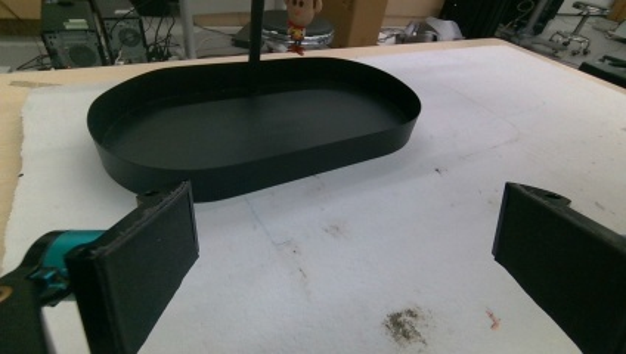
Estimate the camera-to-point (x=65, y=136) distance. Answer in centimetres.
25.9cm

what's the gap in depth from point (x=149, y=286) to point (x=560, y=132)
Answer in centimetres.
32.3cm

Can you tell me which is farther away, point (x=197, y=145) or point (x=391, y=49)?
Point (x=391, y=49)

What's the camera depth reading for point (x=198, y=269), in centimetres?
18.6cm

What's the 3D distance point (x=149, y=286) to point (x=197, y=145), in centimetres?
22.0cm

